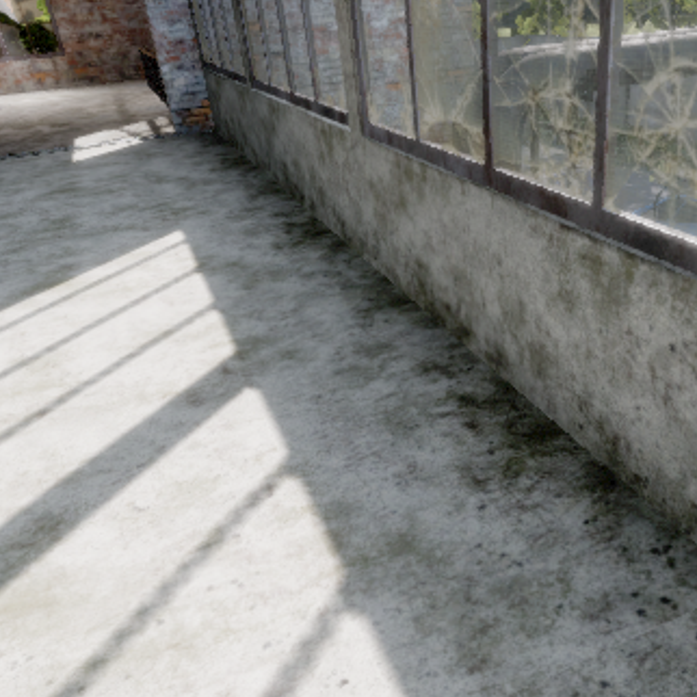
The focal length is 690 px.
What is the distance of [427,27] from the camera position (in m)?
10.4

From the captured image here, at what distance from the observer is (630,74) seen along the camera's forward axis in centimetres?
931

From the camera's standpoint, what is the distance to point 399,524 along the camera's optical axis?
222 cm

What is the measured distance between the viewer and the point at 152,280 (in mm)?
4676

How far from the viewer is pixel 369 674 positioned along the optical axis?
5.69ft

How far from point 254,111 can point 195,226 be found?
6.03ft

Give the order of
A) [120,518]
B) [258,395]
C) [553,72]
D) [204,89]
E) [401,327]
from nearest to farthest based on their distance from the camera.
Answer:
[120,518] → [258,395] → [401,327] → [553,72] → [204,89]

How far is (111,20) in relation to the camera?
18.4 m

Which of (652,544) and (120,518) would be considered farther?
(120,518)

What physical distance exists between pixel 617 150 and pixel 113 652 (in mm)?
27529

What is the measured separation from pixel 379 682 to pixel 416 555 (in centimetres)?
45

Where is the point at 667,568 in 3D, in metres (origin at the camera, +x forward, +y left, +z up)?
(1.87, -0.93, -0.64)

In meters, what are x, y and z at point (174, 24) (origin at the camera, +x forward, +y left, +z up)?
(9.52, 2.18, 4.17)

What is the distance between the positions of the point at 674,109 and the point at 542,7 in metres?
12.1

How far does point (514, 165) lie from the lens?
9.29 meters

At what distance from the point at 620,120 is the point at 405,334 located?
32.0m

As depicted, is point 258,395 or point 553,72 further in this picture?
point 553,72

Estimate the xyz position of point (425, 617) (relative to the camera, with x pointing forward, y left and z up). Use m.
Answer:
(1.86, -0.22, -0.74)

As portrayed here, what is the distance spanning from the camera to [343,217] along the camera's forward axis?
4.84 metres

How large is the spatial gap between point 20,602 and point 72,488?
56 cm

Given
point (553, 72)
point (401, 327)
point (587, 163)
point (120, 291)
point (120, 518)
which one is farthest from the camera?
point (587, 163)

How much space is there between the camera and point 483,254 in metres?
2.87

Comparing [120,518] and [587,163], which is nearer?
[120,518]
